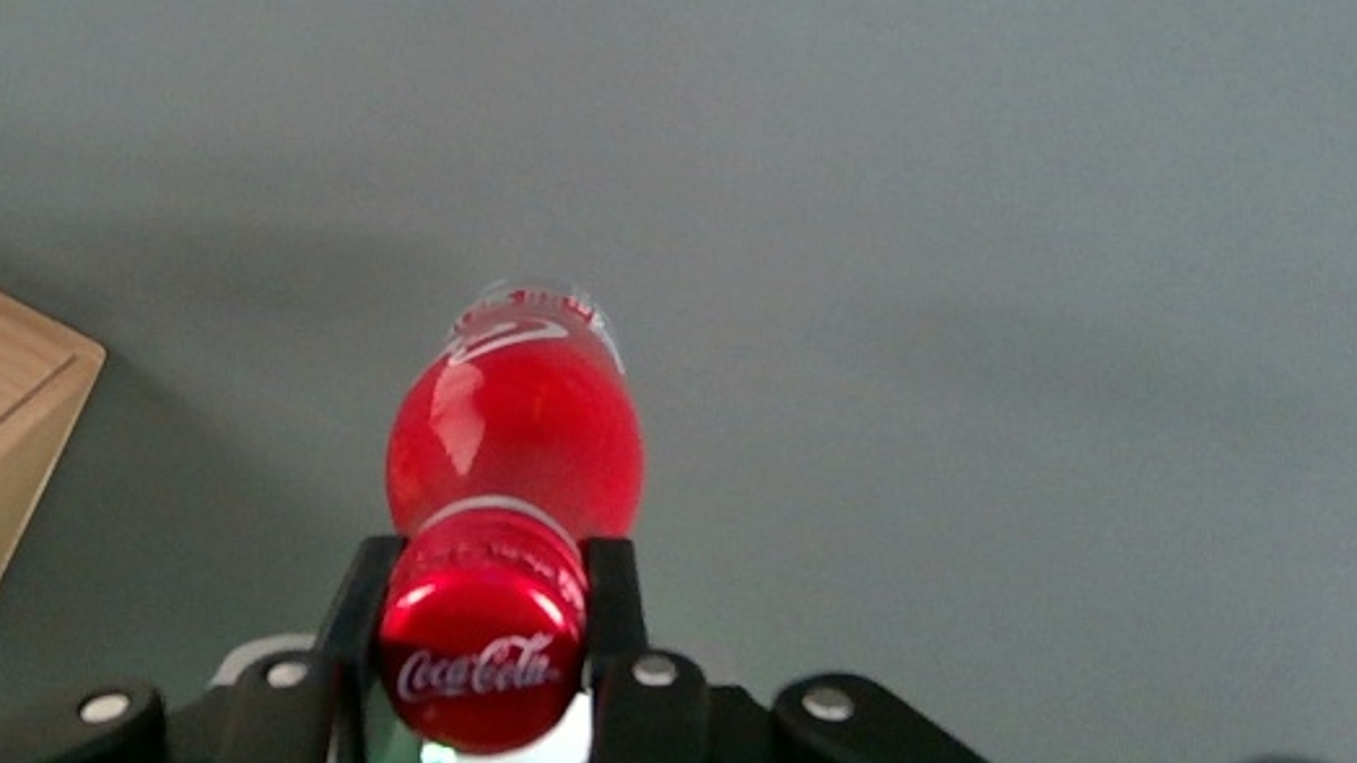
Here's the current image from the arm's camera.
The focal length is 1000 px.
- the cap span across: 2.5 centimeters
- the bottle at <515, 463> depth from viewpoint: 16.5 centimeters
